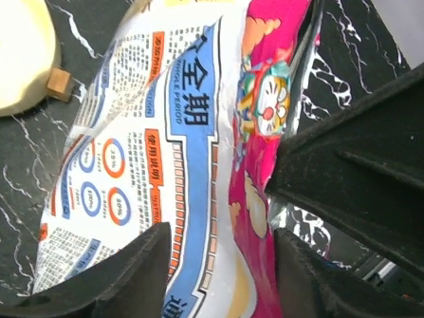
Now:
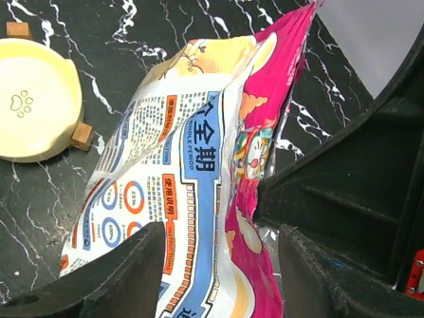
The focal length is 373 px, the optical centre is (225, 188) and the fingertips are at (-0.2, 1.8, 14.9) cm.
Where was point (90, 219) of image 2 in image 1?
[68, 183]
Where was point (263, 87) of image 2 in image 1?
[274, 7]
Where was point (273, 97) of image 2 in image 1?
[288, 18]
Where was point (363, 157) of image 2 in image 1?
out of view
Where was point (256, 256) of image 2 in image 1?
[259, 241]
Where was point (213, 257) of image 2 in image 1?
[207, 233]
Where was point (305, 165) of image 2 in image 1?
[347, 122]
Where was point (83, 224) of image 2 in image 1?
[61, 189]
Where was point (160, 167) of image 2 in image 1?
[142, 121]
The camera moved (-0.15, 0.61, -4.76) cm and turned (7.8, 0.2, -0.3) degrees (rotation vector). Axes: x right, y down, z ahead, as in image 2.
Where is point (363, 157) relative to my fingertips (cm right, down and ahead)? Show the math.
Match in image 1: out of view, so can't triangulate
Estimated depth ≈ 14.8 cm
Right of the camera = (x − centre x) × depth ÷ focal length = (363 − 225) × 14.8 ÷ 373 = 5.5 cm
Down from the camera = (y − centre y) × depth ÷ focal length = (157 − 188) × 14.8 ÷ 373 = -1.2 cm
Offset = (right, down, depth) − fingertips = (5.5, -1.2, 14.8) − (-0.2, 1.8, 14.9) = (5.7, -3.0, -0.1) cm
Is that point where the fingertips would close? no
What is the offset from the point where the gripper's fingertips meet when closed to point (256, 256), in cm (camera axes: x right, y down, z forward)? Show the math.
Match in image 1: (259, 241)
Lens distortion: small
Corrected for the turn = (259, 241) rotated by (-7.8, -0.2, 0.3) degrees = (258, 294)
Shift in y = 294 − 256 = 38 px
Pixels from centre = 294 − 188 = 106 px
Depth = (focal length × move down − pixels from centre × move ahead) ÷ shift = (373 × 0.61 − 106 × (-4.76)) ÷ 38 = (227.53 − (-504.56)) ÷ 38 = 732.09 ÷ 38 = 19.3 cm
Right of the camera = (x − centre x) × depth ÷ focal length = (256 − 225) × 19.3 ÷ 373 = 1.6 cm
Down from the camera = (y − centre y) × depth ÷ focal length = (256 − 188) × 19.3 ÷ 373 = 3.5 cm
Offset = (right, down, depth) − fingertips = (1.6, 3.5, 19.3) − (-0.2, 1.8, 14.9) = (1.8, 1.7, 4.4) cm
Is that point where the fingertips would close? no
